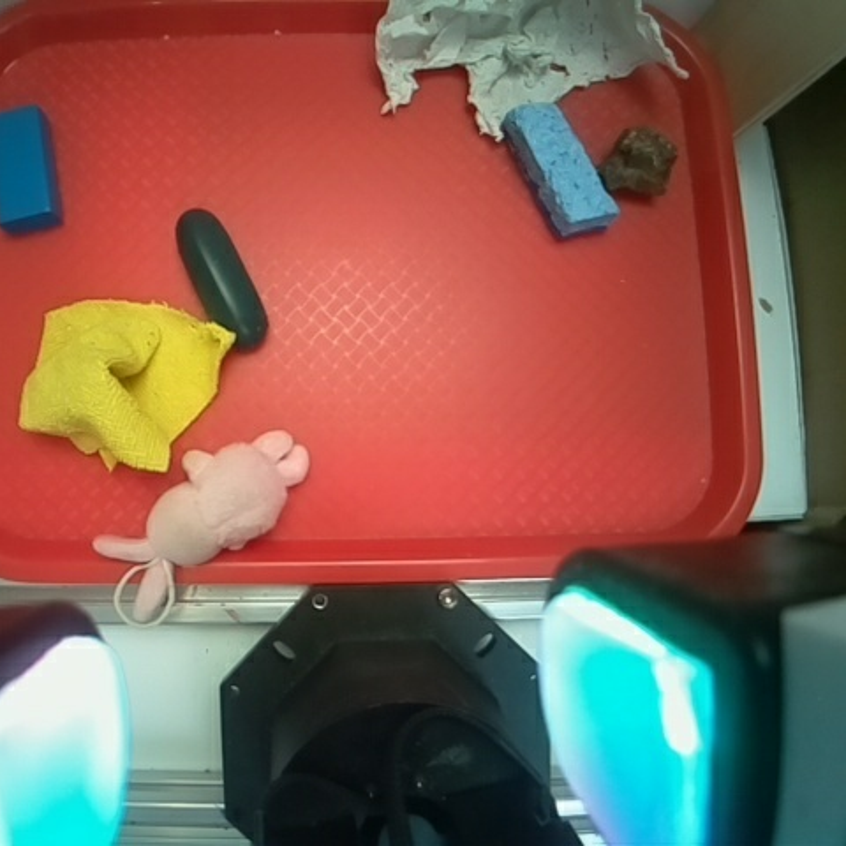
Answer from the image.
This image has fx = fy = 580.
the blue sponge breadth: 0.032 m
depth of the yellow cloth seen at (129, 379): 0.280 m
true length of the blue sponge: 0.075 m
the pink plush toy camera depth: 0.262 m
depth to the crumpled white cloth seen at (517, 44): 0.292 m
